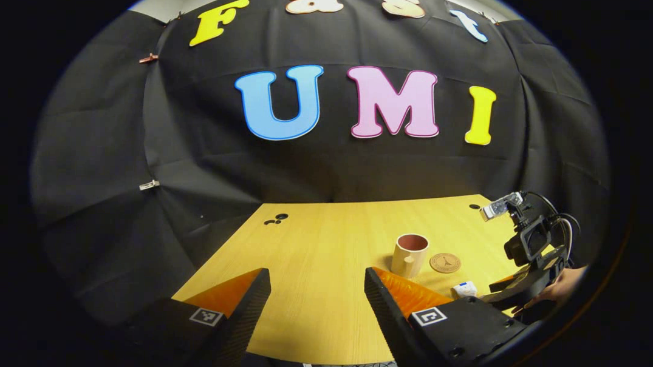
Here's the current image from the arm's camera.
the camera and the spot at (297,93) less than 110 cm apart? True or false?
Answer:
True
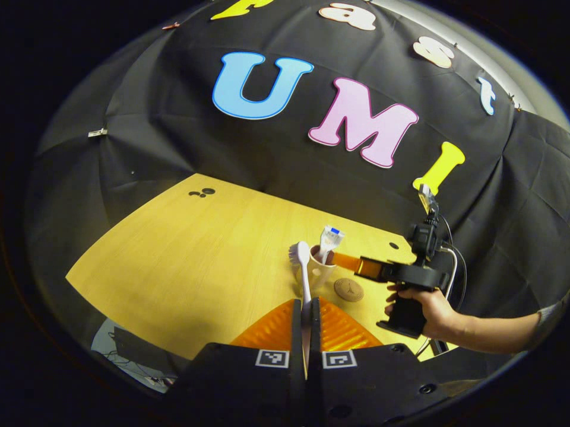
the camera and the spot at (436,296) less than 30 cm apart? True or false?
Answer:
True
